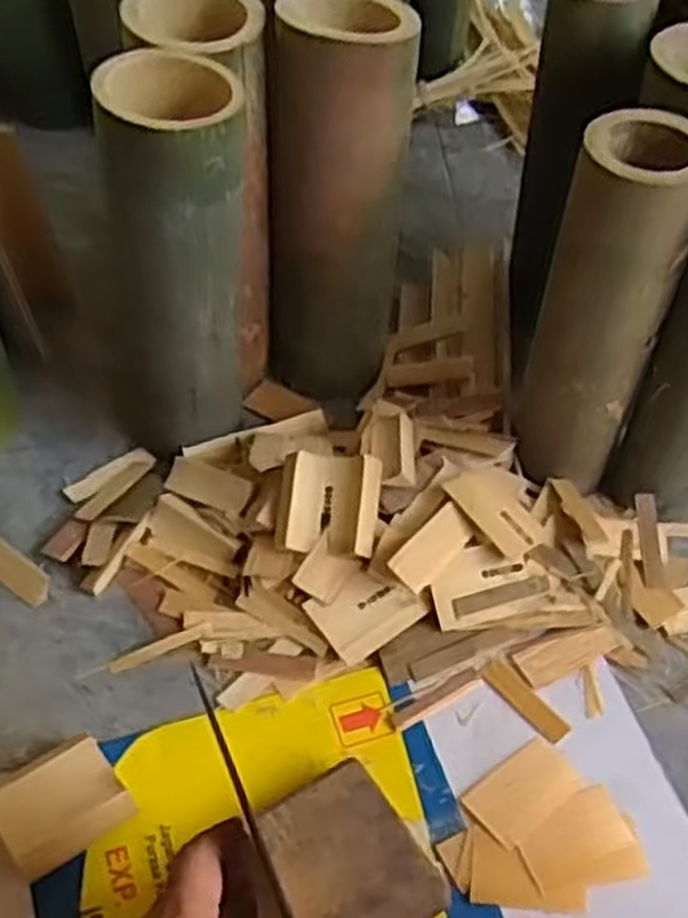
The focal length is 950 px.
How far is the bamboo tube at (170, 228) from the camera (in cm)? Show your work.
Opposite edges: (162, 50), (191, 447)
True size ~ 27.1 cm
Size in pixels = sqrt((191 - 162)**2 + (447 - 50)**2) = 398 px
Distance = focal length * true size / size in pixels = 950 * 27.1 / 398 = 64.7 cm
